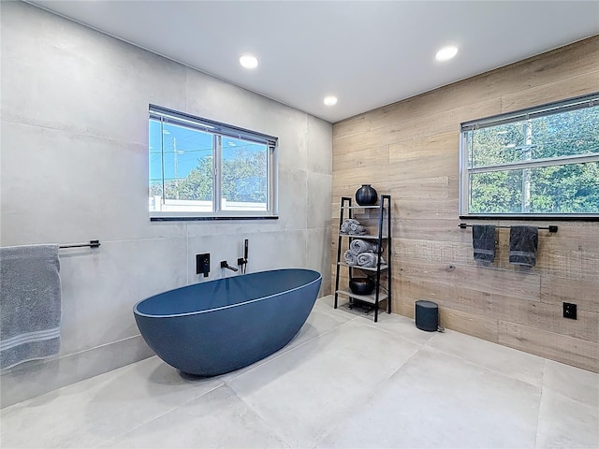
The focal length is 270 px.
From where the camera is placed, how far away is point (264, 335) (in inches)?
84.0

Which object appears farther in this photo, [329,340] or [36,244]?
[329,340]

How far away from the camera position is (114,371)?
2.08m

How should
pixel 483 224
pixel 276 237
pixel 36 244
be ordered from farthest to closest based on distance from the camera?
pixel 276 237
pixel 483 224
pixel 36 244

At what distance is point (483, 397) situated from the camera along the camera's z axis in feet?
5.95

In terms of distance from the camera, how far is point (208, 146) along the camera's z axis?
2.77 metres

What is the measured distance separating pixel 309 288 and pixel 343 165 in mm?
2069

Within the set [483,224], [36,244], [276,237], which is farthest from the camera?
[276,237]

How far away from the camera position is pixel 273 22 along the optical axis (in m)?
1.92

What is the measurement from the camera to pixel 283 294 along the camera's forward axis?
2.18 m

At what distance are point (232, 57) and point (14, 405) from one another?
2936 mm

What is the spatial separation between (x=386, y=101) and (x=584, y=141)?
1.82 metres

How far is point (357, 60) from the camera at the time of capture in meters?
2.39

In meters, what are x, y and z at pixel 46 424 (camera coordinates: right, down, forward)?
(-1.46, 1.16, 1.57)

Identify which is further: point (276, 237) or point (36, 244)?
point (276, 237)

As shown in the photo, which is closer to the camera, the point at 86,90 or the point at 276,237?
the point at 86,90

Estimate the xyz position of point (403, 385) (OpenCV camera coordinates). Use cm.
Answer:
(74, 115, 193)

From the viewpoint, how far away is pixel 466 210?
277cm

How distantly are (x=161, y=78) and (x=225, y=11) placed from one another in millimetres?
871

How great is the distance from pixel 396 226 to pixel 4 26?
11.9ft

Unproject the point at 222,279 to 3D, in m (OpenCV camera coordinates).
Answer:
(-0.76, 0.54, 2.67)

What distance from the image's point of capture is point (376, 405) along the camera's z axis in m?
1.74

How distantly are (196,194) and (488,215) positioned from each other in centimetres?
281
